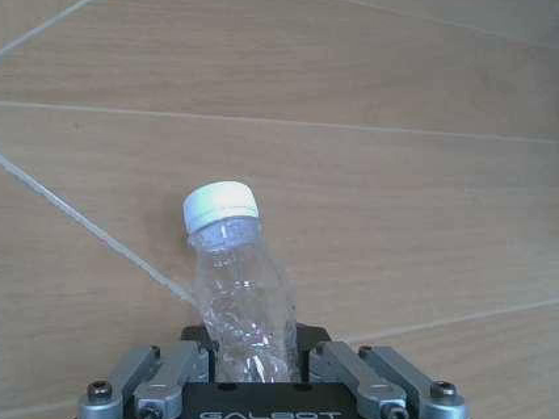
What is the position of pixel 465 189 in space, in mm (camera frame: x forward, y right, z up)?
(390, 135, 14)

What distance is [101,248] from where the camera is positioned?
227mm

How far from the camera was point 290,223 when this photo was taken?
291 mm

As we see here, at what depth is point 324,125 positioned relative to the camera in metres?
0.350

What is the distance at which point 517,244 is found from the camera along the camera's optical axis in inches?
15.21

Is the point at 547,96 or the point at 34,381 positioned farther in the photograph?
the point at 547,96

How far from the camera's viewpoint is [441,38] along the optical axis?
0.499 metres

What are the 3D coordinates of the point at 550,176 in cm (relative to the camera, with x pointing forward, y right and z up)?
(46.2, 23.0, 2.8)

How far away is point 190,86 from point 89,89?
6.3 cm

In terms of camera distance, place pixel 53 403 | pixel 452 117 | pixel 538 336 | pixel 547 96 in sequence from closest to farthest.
pixel 53 403 < pixel 538 336 < pixel 452 117 < pixel 547 96

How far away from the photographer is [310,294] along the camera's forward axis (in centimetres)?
27.3

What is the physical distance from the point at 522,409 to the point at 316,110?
0.723 feet

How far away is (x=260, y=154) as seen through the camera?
307 mm

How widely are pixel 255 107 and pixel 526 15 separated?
0.467 m

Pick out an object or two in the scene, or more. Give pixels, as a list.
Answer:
- crumpled clear bottle [235,302]

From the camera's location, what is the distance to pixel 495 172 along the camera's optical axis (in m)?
0.423

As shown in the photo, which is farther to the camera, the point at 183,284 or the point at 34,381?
the point at 183,284

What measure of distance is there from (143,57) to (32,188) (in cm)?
11.6
